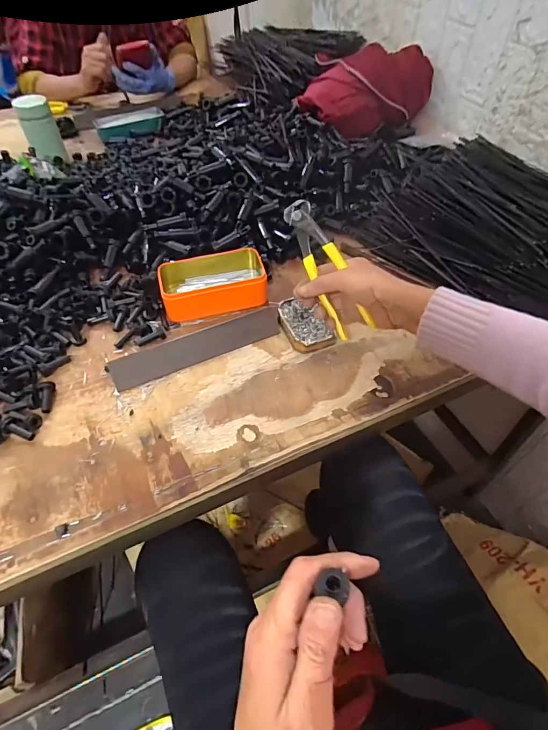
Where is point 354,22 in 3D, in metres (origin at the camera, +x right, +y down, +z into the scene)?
(0.182, -0.774, 0.954)

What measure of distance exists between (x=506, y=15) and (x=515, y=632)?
3.267 feet

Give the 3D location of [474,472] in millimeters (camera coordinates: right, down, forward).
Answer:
(517, 276, 1088)

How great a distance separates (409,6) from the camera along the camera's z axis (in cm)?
80.1

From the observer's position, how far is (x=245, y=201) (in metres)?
0.66

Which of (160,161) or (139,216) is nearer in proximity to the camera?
(139,216)

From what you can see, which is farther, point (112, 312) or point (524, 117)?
point (524, 117)

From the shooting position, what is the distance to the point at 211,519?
111.6 centimetres

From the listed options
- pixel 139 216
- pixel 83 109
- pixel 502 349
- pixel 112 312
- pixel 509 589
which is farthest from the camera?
pixel 83 109

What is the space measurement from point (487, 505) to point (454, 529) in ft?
0.78

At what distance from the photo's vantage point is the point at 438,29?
76.5cm

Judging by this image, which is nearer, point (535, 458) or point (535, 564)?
point (535, 564)

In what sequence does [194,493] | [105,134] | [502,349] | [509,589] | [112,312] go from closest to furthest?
[502,349] < [194,493] < [112,312] < [509,589] < [105,134]

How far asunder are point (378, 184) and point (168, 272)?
0.39 m

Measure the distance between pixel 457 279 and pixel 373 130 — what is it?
38.1 cm

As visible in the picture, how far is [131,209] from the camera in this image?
2.125ft

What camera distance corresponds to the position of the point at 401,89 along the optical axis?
0.80 metres

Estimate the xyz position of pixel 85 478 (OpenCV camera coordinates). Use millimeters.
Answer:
(-196, 118, 439)

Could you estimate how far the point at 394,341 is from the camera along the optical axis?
0.55 m

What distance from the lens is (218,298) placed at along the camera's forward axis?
0.58 metres

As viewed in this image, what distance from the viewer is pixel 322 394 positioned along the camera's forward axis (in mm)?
504

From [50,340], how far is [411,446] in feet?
3.28

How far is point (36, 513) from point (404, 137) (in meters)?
0.82
